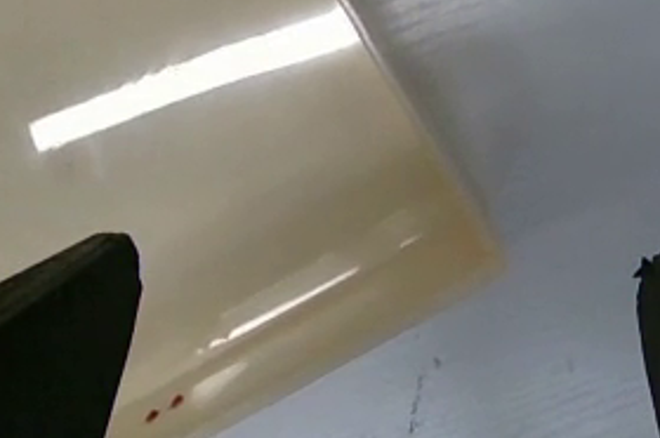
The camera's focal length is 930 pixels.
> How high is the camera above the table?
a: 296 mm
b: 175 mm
a: 296 mm
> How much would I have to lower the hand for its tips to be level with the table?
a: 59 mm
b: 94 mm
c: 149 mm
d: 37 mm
c: 149 mm
